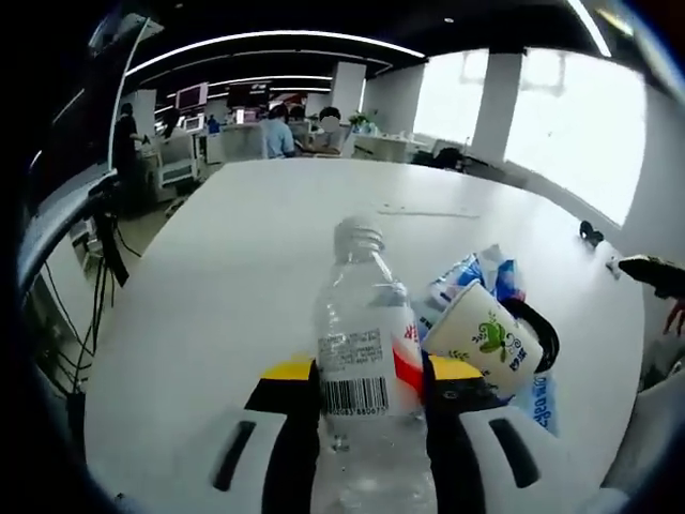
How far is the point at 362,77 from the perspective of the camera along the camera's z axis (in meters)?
4.064

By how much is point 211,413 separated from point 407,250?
0.318 metres

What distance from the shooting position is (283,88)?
159.49 inches

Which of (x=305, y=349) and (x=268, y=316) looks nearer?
(x=305, y=349)

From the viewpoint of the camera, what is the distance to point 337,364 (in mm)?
93

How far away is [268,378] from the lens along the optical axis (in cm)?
8.3

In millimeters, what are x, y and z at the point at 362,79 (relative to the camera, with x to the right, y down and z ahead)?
(-54, -4405, 4096)

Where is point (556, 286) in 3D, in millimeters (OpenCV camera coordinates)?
(366, 42, 317)

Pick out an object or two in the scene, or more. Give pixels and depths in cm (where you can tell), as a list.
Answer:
- black cable coil (544,327)
- clear water bottle (364,327)
- white paper cup (487,343): 12.9 cm
- white table (236,246): 28.9 cm

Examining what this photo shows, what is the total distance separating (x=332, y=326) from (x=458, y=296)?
9.3cm

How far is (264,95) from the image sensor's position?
2176mm

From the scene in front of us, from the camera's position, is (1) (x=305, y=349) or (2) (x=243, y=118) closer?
(1) (x=305, y=349)

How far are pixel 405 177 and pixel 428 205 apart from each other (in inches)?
10.57

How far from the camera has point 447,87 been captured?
2742 millimetres

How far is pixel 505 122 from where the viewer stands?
1.996 m

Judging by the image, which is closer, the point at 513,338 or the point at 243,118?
the point at 513,338

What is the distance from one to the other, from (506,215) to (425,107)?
3947 mm

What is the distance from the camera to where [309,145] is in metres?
2.028
